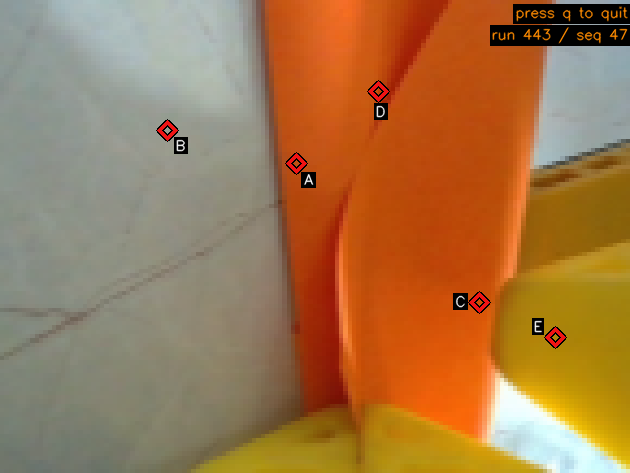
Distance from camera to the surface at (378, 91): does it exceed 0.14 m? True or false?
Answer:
false
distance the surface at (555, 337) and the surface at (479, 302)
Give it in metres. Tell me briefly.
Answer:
Close to 0.024 m.
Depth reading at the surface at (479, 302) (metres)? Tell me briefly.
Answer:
Approximately 0.095 m.
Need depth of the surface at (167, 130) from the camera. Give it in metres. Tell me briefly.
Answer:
Close to 0.067 m.
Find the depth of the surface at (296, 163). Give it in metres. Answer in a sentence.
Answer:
The surface at (296, 163) sits about 0.080 m away.
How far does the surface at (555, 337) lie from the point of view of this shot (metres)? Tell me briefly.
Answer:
Close to 0.071 m.
